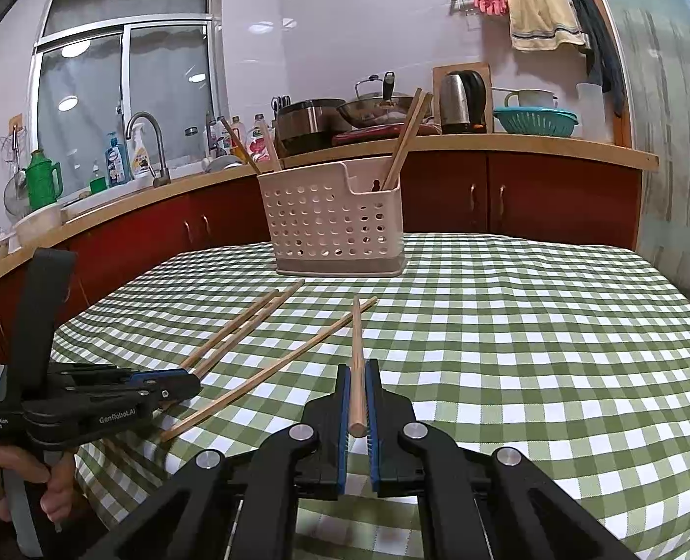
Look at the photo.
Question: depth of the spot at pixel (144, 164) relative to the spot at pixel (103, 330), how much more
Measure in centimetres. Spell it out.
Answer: Eighty centimetres

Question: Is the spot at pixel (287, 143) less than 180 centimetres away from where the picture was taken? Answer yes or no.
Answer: Yes

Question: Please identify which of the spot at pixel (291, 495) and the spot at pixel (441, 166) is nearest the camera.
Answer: The spot at pixel (291, 495)

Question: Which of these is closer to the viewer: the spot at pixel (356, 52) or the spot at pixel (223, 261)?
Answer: The spot at pixel (223, 261)

